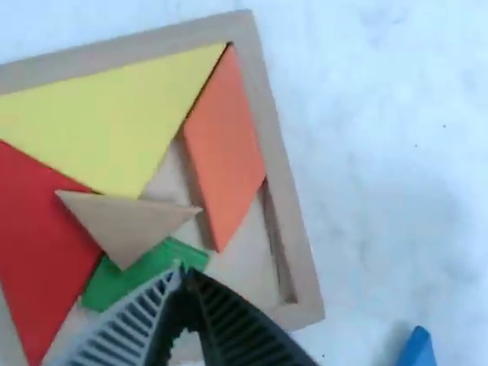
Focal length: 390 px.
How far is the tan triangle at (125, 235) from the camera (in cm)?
13.7
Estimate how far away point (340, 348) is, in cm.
16.6
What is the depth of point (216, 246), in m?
0.147
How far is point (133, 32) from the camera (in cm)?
14.7
